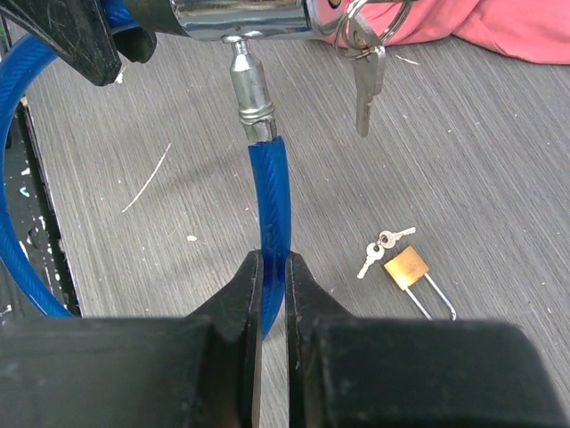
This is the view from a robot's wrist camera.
The real width of the metal pin located at <249, 89> is roughly 10 millimetres.
A straight line from the small brass padlock located at <405, 266> to the metal pin located at <249, 89> would be 227 millimetres long.
Of the small brass padlock located at <405, 266> and the metal pin located at <249, 89>, the one with the larger depth is the small brass padlock.
Taking its longest dimension, the metal pin located at <249, 89> measures about 30 millimetres.
